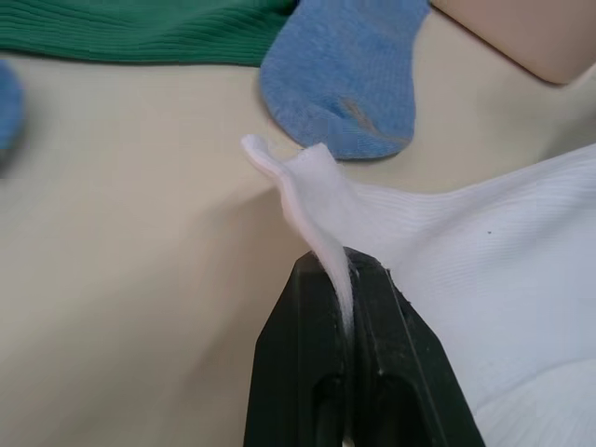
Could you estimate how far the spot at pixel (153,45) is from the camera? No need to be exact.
6 inches
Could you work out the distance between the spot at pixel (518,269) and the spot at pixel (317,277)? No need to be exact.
3 inches
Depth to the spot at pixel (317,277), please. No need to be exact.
3 inches
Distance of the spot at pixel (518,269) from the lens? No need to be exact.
5 inches
